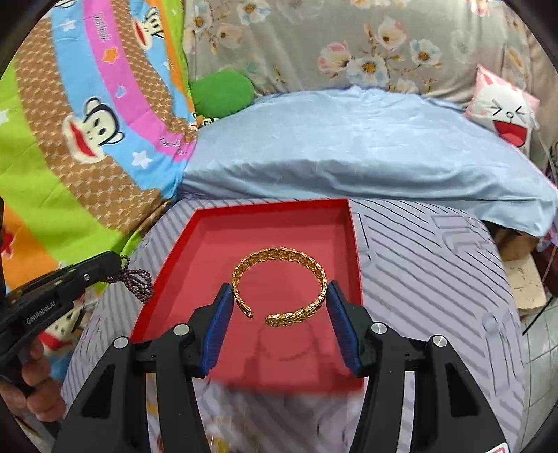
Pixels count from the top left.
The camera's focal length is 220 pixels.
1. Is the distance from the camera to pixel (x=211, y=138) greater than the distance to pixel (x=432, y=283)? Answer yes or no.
Yes
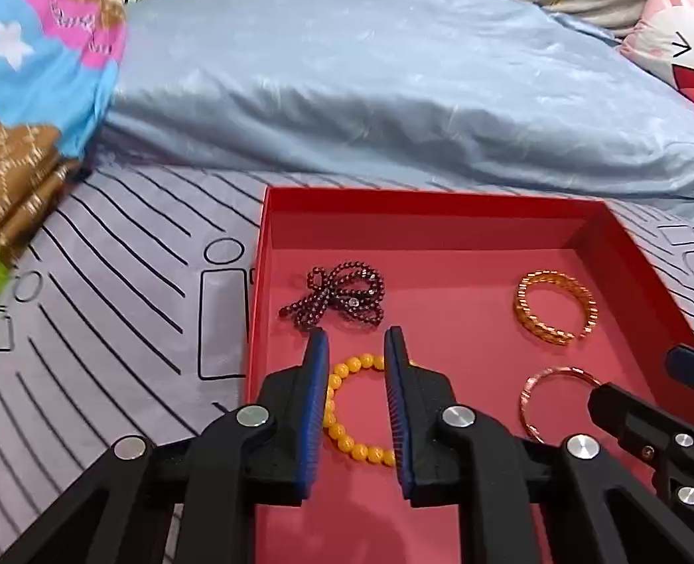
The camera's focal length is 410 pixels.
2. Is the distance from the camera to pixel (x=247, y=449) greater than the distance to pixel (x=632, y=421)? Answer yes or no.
No
